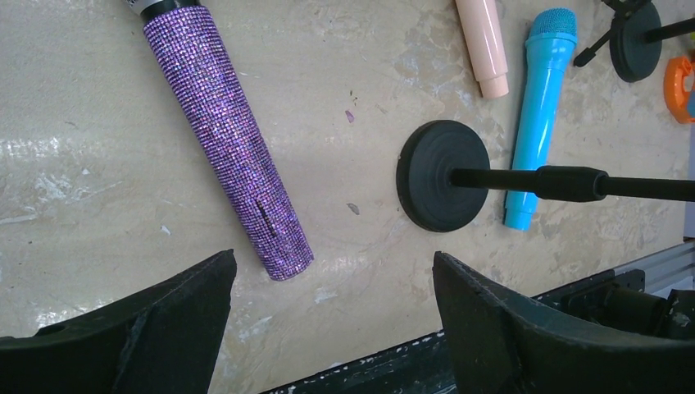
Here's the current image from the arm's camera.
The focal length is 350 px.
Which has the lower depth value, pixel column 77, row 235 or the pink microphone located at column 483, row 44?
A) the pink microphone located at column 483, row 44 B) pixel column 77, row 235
B)
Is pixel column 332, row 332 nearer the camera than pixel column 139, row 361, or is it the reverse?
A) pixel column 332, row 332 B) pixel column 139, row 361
B)
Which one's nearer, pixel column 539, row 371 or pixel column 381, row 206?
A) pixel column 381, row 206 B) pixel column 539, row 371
B)
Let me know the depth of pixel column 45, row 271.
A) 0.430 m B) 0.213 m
B)
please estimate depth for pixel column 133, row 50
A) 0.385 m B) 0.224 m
B)
